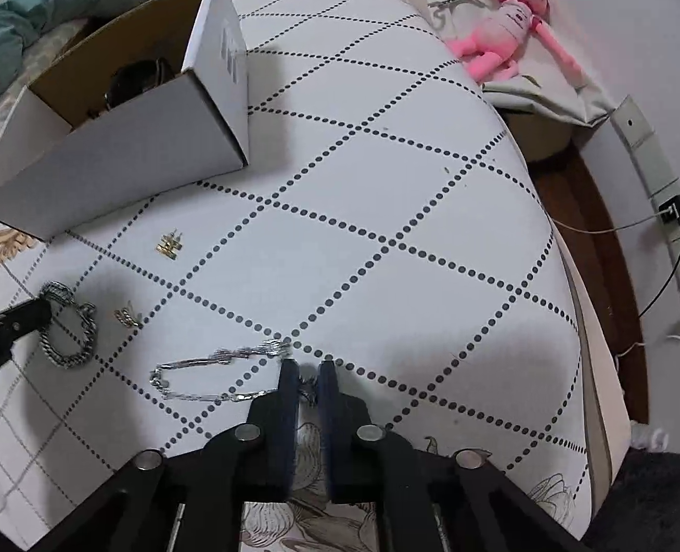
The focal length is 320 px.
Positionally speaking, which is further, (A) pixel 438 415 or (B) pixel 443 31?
(B) pixel 443 31

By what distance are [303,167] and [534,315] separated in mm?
130

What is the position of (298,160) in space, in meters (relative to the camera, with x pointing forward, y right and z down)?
(0.154, -0.020, -0.058)

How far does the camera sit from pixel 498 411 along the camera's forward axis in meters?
0.117

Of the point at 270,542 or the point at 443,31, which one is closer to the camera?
the point at 270,542

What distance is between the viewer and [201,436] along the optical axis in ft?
0.404

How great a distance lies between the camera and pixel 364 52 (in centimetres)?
17.2

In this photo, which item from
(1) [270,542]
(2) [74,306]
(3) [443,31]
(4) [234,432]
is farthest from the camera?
(3) [443,31]

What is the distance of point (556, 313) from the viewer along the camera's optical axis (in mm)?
125

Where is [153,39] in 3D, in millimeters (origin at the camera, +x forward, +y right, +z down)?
(146, -121, -165)

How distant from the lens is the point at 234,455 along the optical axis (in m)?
0.067

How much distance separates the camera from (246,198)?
5.93 inches

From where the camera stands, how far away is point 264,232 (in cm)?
14.5

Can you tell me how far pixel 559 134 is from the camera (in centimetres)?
48.0

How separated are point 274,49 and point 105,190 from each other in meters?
0.147

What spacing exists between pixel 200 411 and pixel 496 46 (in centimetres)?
72.8

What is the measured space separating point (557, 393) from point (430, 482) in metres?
0.094

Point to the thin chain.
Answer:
[206,377]
